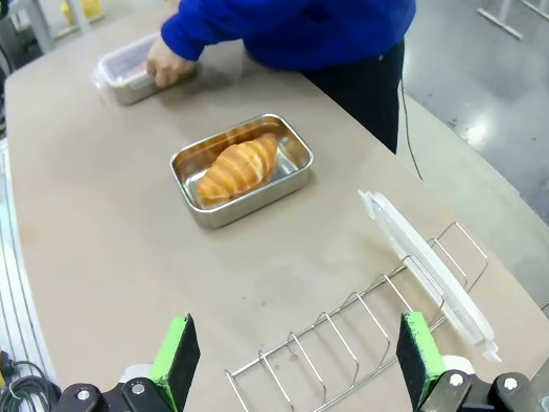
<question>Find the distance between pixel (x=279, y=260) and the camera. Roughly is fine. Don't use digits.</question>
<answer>Fifty centimetres</answer>
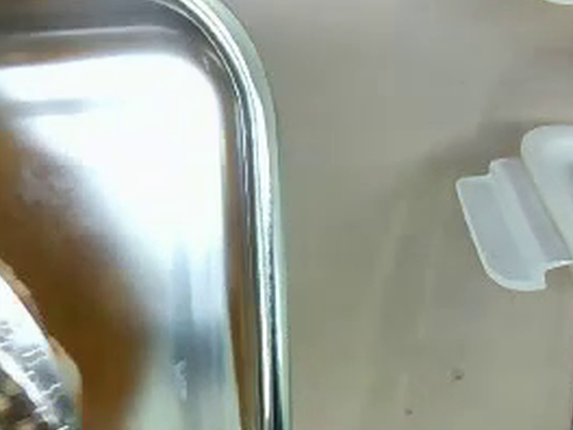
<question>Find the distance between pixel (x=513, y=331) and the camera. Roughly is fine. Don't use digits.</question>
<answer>Thirty-three centimetres</answer>
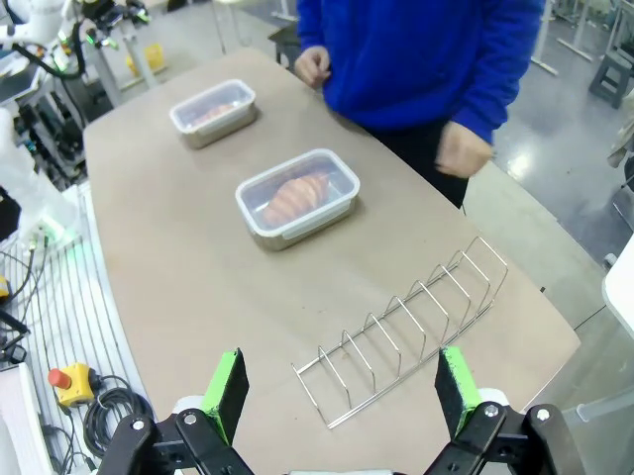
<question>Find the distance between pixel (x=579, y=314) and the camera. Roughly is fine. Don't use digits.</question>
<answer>One hundred thirty centimetres</answer>
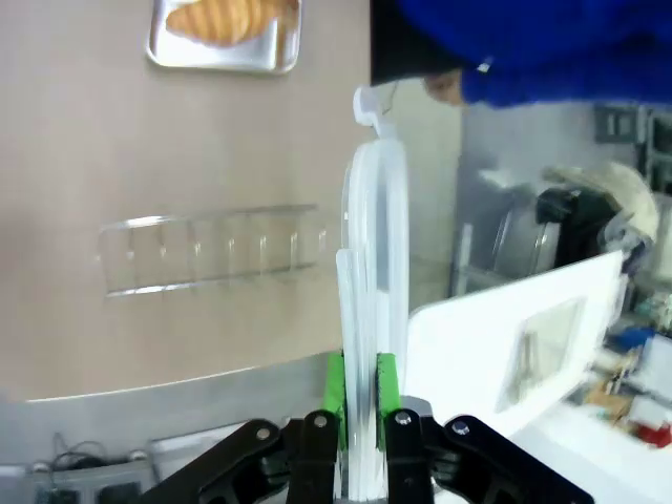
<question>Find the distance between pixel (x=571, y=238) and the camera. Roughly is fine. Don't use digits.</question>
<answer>One hundred eighty-two centimetres</answer>
